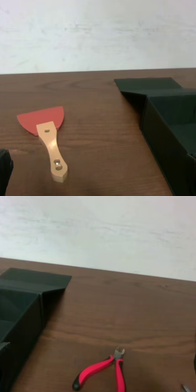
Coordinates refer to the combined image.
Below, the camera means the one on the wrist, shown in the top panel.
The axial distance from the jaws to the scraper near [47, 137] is 7.4 inches.
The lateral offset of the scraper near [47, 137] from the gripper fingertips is 3.7 inches to the left.
